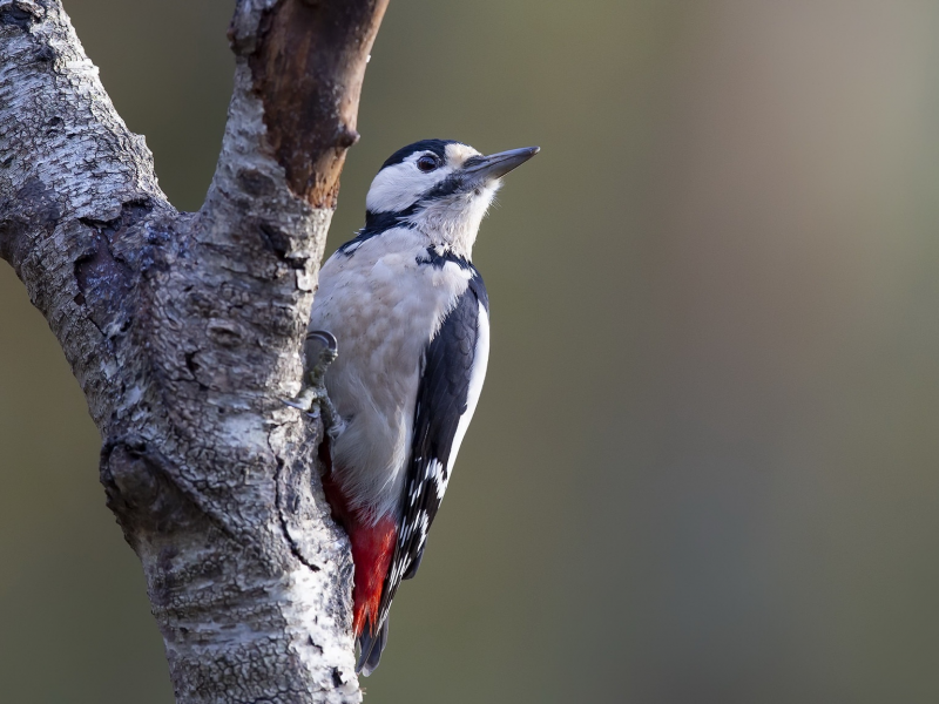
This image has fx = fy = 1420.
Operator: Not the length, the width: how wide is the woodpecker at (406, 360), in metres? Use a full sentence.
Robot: The woodpecker at (406, 360) is roughly 0.07 m across.
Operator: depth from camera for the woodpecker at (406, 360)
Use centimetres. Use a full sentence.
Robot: Relative to the camera, the woodpecker at (406, 360) sits at a depth of 53 cm.
